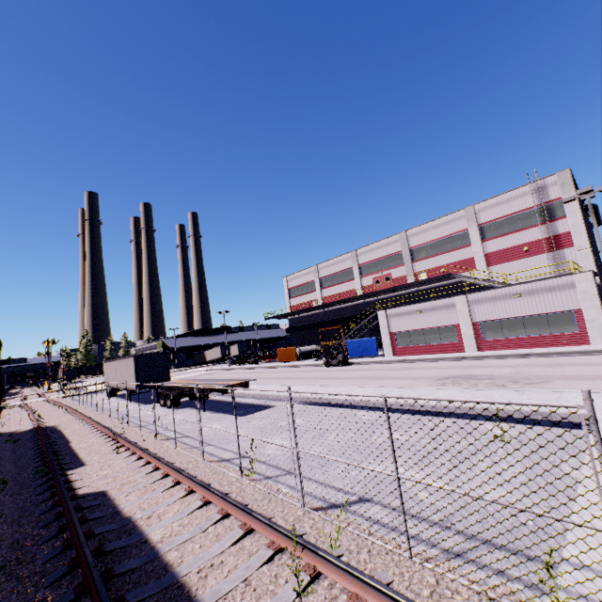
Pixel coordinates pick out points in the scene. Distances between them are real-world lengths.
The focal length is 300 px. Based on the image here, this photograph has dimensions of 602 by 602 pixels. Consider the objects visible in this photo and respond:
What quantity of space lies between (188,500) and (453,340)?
2639cm

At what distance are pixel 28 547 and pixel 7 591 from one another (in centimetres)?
117

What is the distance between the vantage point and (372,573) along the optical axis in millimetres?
3693

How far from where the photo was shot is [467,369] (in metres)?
18.8

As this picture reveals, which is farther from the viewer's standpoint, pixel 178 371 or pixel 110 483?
pixel 178 371

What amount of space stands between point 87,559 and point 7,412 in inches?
1363

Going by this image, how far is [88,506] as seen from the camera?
6453mm

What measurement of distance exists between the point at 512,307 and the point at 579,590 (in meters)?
25.0

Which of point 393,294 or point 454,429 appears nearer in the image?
point 454,429

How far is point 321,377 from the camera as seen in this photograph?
79.3 feet

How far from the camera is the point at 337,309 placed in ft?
155

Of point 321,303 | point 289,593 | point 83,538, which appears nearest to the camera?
point 289,593

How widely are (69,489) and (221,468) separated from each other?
3.74m

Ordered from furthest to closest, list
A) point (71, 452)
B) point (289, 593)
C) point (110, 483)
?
point (71, 452) → point (110, 483) → point (289, 593)

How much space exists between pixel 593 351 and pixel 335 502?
824 inches

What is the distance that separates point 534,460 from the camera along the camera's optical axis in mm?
6762

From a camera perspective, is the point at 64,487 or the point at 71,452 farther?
the point at 71,452

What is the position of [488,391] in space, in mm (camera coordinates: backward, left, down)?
(-11508, -7174, 3470)

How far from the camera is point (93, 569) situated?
4078 millimetres

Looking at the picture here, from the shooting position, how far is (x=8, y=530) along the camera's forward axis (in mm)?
6109

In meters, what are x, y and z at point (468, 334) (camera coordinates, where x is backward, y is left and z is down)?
(-25.88, -14.43, 2.87)

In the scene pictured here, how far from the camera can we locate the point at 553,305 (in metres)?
21.9

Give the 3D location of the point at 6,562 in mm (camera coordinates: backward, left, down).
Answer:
(-5074, 4971, 4400)
